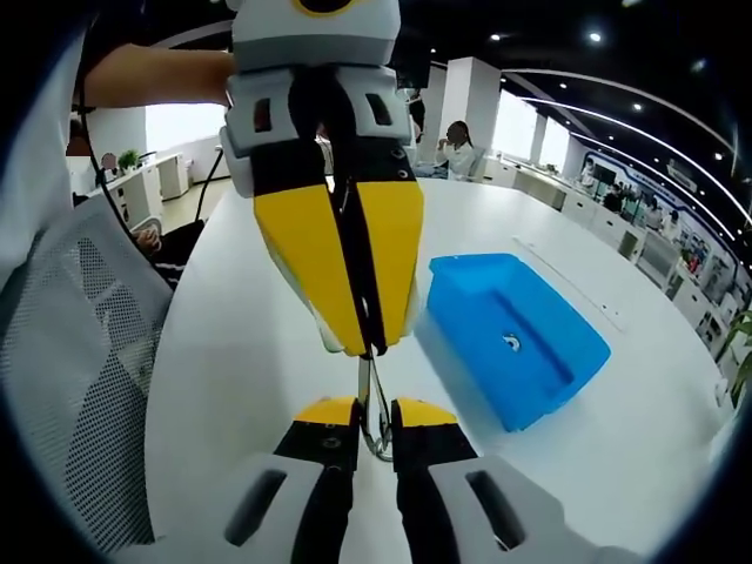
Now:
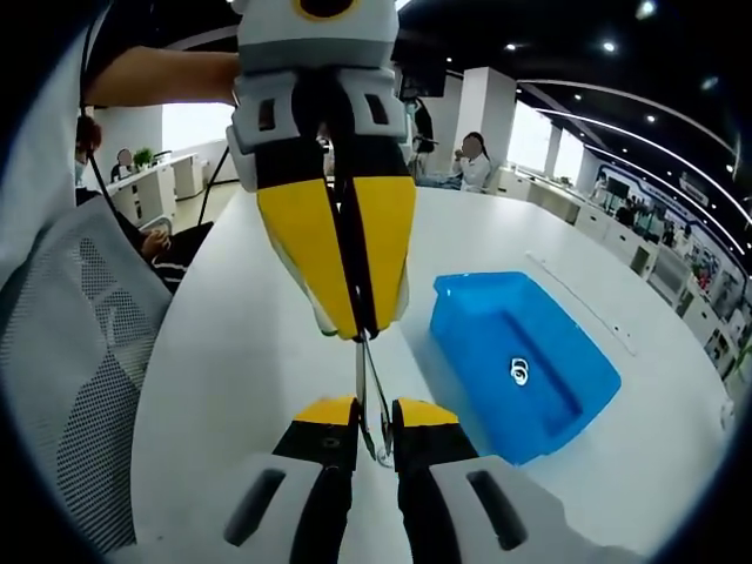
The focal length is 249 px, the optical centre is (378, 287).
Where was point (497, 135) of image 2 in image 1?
[482, 124]
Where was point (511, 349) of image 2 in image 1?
[503, 324]
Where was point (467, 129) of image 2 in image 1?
[451, 119]
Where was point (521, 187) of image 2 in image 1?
[506, 175]
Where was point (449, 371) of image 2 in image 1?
[447, 346]
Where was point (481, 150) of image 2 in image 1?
[465, 139]
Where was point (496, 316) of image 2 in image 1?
[488, 295]
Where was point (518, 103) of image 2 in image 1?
[503, 93]
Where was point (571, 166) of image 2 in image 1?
[557, 153]
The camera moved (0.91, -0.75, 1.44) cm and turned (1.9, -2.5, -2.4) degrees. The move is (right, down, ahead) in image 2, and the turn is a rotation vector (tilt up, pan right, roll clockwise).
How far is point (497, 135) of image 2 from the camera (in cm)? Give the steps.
In image 1: (482, 124)
Lens distortion: too large to triangulate
Depth ≈ 324.9 cm
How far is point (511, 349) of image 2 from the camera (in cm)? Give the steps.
In image 1: (503, 324)
Lens distortion: too large to triangulate
Depth ≈ 21.6 cm
